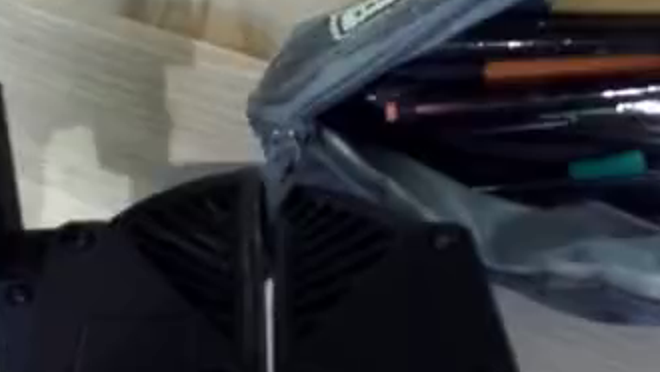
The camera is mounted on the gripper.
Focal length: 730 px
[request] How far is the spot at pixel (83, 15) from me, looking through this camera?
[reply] I'd estimate 32.3 centimetres.
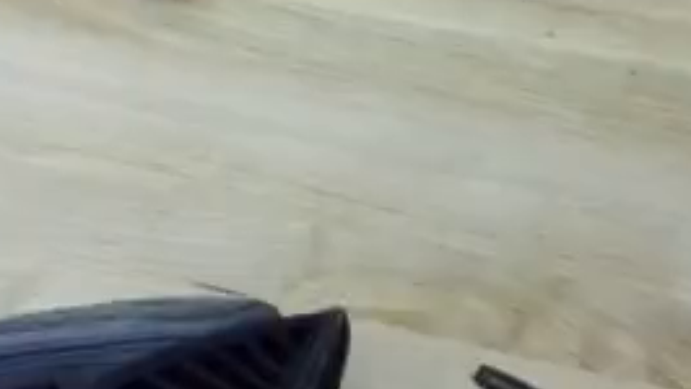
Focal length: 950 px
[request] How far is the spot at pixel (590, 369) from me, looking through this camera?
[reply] I'd estimate 43.6 centimetres.
